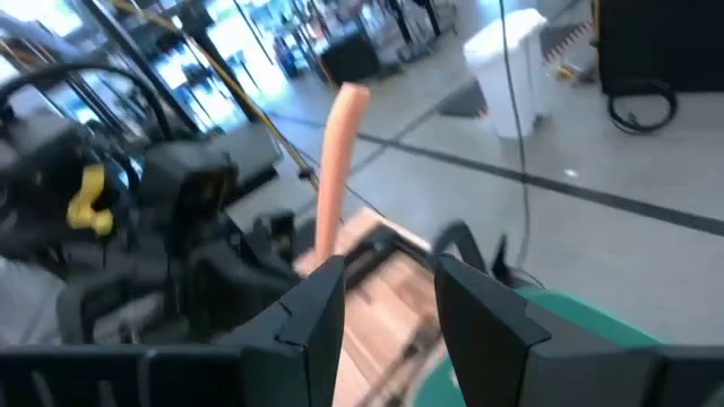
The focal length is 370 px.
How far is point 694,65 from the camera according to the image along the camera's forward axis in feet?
5.717

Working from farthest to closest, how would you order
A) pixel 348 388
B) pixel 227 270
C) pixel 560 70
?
pixel 560 70
pixel 348 388
pixel 227 270

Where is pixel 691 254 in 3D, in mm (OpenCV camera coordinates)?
(1150, 168, 1254)

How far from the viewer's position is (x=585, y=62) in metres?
2.494

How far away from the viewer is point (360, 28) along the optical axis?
175.49 inches

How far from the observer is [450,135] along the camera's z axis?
266.3 cm

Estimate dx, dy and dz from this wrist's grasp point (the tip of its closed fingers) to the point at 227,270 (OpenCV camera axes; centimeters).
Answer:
(-8.9, 2.0, 11.1)

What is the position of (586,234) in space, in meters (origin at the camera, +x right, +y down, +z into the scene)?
(0.944, 0.118, 1.510)

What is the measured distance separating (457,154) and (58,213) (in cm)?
237.9

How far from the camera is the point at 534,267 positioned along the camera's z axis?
1503 millimetres

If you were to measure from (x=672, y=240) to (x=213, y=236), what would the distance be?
5.391ft

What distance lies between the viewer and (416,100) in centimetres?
346.7

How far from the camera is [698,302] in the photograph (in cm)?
113.8

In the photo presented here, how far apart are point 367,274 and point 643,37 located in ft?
6.621

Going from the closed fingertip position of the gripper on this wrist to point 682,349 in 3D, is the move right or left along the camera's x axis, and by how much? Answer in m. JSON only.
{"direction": "right", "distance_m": 0.022}

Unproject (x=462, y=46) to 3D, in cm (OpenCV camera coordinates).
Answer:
(112.2, -173.1, 396.6)

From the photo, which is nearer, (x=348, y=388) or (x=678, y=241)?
(x=348, y=388)

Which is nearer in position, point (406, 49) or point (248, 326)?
point (248, 326)

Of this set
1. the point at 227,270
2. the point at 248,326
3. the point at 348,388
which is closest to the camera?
the point at 248,326

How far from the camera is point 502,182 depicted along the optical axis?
2.004 meters

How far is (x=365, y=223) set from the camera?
2.498ft

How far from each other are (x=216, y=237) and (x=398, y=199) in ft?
7.008

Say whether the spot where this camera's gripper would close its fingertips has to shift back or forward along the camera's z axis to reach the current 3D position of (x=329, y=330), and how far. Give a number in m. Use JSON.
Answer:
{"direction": "back", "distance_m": 0.032}

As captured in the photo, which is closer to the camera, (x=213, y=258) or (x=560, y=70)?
(x=213, y=258)

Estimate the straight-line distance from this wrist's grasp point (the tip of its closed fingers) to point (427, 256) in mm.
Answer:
489

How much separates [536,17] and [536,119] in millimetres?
590
